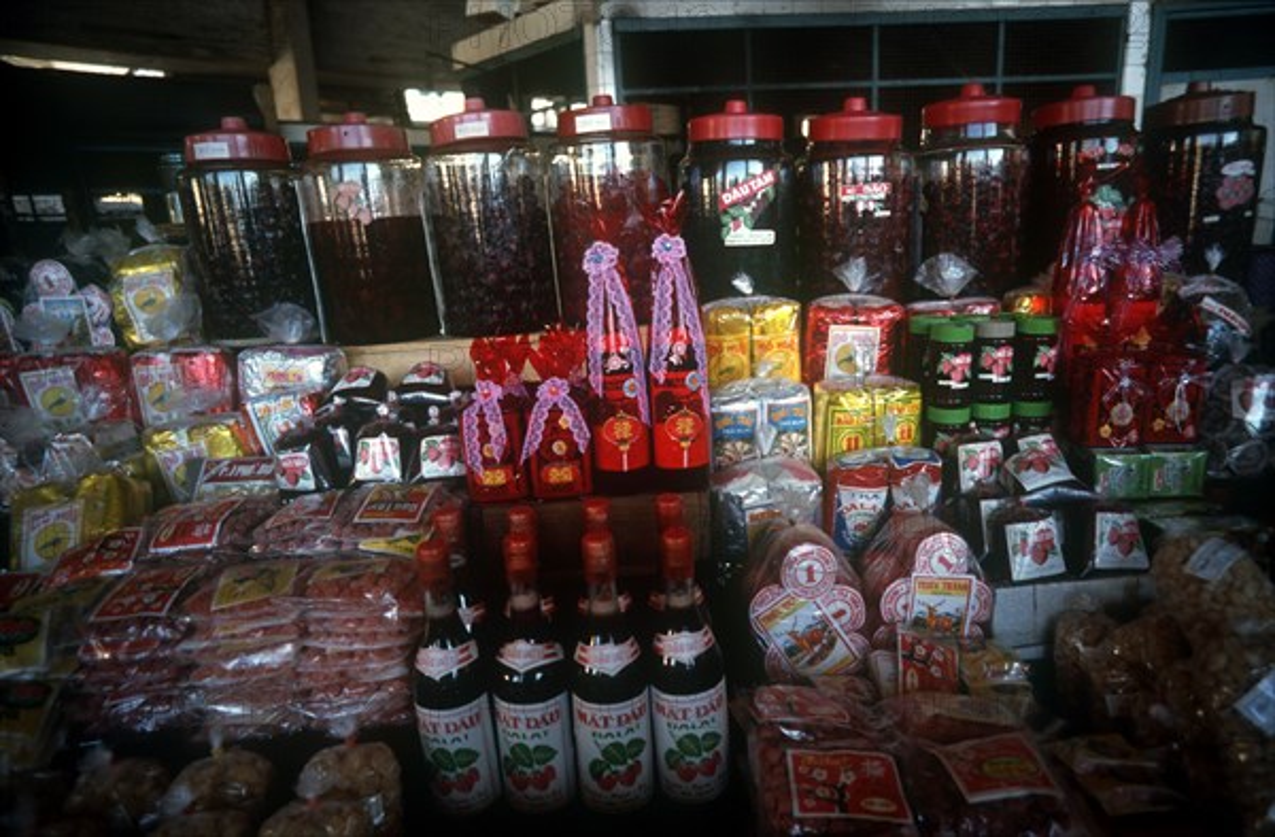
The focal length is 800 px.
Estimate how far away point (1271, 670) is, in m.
0.74
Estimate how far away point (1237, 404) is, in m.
1.10
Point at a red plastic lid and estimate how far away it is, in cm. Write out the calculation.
Position in the image: (1201, 107)
Edge pixels: (1144, 115), (1252, 98)
Span in the image = √((1252 − 1144)² + (115 − 98)²) = 109 px
True span ≈ 17.7 cm
Depth = focal length × true span ÷ span in the image = 800 × 17.7 ÷ 109 = 129.9 cm
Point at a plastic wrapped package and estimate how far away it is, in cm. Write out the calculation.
Position in the image: (804, 604)
Edge pixels: (778, 521), (825, 674)
Span in the image = √((825 − 778)² + (674 − 521)²) = 160 px
True span ≈ 18.4 cm
Depth = focal length × true span ÷ span in the image = 800 × 18.4 ÷ 160 = 92.0 cm
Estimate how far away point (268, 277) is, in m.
1.14
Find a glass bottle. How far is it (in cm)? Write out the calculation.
Position in the image: (532, 693)
Edge pixels: (519, 532), (540, 812)
Span in the image = √((540 − 519)² + (812 − 532)²) = 281 px
True span ≈ 27.2 cm
Depth = focal length × true span ÷ span in the image = 800 × 27.2 ÷ 281 = 77.4 cm
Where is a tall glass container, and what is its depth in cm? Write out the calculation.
Position in the image: (489, 224)
Edge pixels: (472, 98), (502, 332)
Span in the image = √((502 − 472)² + (332 − 98)²) = 236 px
True span ≈ 32.4 cm
Depth = focal length × true span ÷ span in the image = 800 × 32.4 ÷ 236 = 109.8 cm
